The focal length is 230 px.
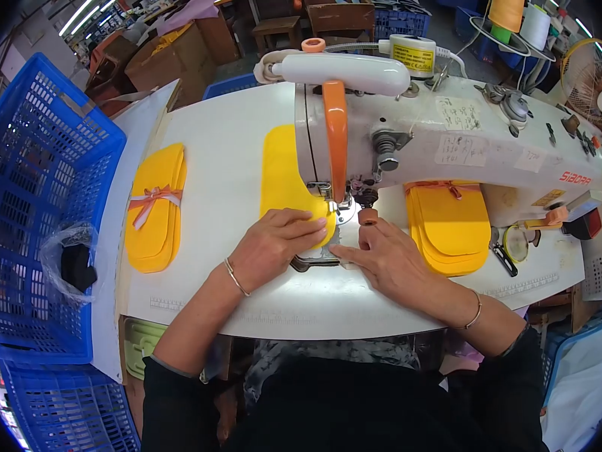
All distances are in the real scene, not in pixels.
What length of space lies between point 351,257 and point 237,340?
496mm

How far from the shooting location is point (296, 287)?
321 mm

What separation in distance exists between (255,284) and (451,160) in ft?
0.844

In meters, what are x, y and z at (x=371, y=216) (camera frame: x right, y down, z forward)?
(0.065, -0.009, 0.209)

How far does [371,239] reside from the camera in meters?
0.280

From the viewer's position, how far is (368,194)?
0.212 m

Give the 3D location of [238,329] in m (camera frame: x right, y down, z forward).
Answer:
(-0.095, 0.156, 0.316)

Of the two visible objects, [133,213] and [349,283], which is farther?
[133,213]

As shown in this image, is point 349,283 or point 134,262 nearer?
point 349,283

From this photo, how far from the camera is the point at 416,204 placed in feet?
1.005

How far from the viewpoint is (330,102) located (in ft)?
0.356

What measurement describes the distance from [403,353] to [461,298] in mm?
237

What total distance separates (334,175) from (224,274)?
0.675 feet

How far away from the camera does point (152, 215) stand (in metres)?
0.362

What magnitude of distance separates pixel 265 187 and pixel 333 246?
144mm

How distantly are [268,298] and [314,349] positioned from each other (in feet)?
0.791

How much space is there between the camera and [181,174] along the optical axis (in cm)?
41.4

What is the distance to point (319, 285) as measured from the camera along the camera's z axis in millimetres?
318

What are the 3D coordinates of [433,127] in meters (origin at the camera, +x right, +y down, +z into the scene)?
(0.092, -0.069, 0.132)

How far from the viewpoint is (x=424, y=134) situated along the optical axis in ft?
0.453
